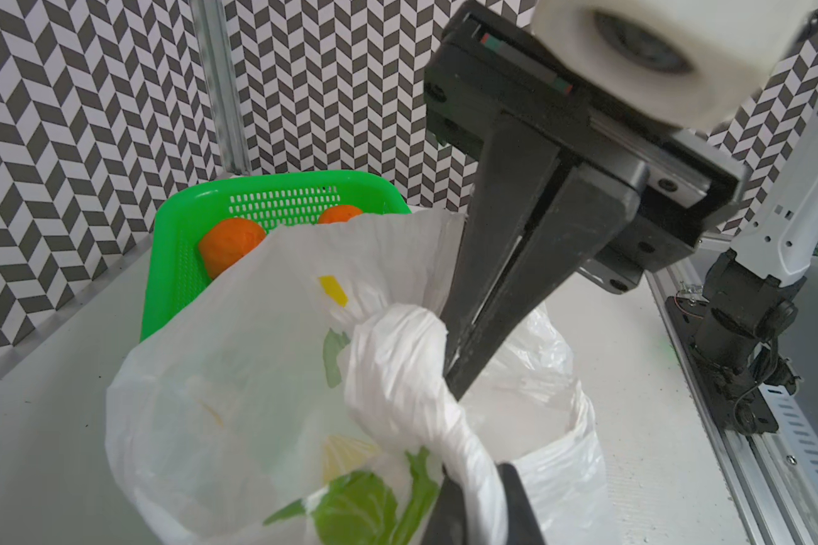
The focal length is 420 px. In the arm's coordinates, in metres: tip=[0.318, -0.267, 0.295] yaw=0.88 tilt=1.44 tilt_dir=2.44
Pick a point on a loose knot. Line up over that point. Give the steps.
Loose knot: pixel (409, 361)
Going straight down, the gripper lands at: (462, 476)
Error right in the image ≈ -0.014 m
Error up in the image ≈ 0.016 m
Image right, in the arm's axes = (cos(yaw), sin(yaw)) = (cos(0.88), sin(0.88)) = (0.637, 0.771)
Image up, in the arm's axes = (-sin(yaw), cos(yaw)) = (-0.771, 0.637)
Move = error right * image right + error up * image up = -0.014 * (0.637, 0.771) + 0.016 * (-0.771, 0.637) = (-0.021, -0.001) m
Goal = tip + move = (0.318, -0.267) + (-0.021, -0.001) = (0.297, -0.268) m
Distance to move = sqrt((-0.021)^2 + (-0.001)^2) = 0.021 m
Lined up to begin with (within 0.02 m)? 0.021 >= 0.02, so no
